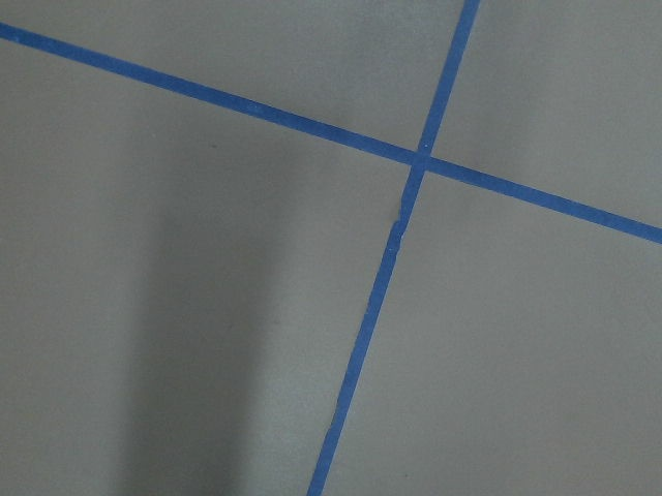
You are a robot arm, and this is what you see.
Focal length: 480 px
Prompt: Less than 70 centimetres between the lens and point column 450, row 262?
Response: yes

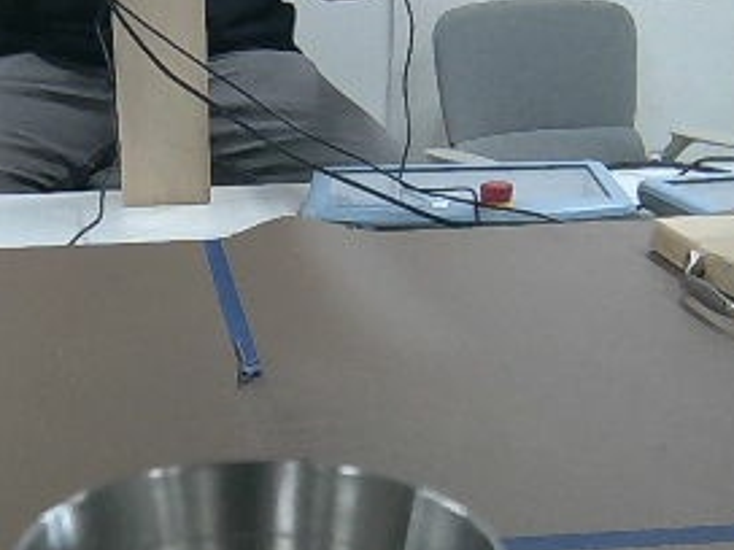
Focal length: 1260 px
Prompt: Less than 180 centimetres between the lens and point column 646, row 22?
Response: no

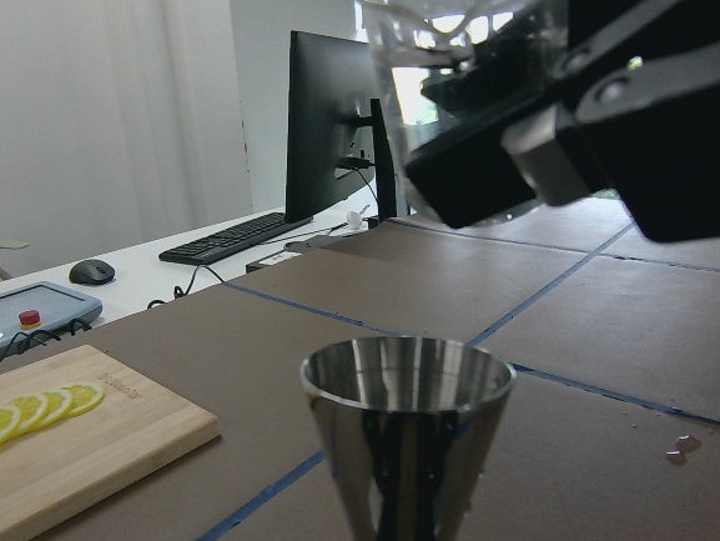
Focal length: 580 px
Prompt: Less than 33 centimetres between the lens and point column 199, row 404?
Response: no

